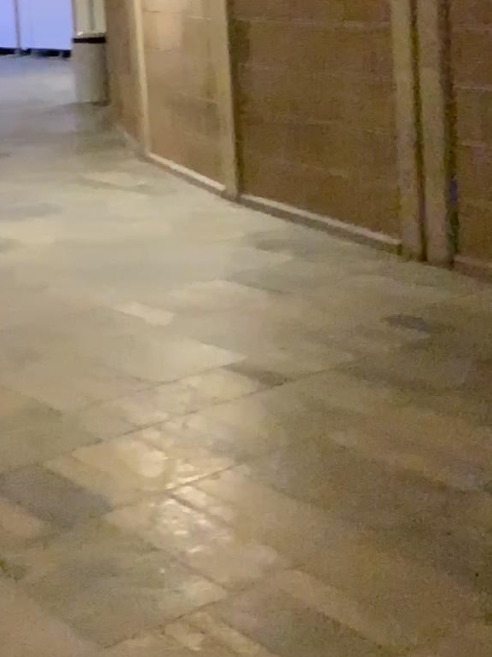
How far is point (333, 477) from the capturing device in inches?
151

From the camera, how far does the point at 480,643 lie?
2961mm

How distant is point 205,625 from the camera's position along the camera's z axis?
310 cm

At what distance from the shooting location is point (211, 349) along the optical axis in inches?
198

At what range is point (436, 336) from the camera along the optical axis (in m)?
5.04

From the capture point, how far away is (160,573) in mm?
3345

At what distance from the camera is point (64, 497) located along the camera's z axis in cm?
382
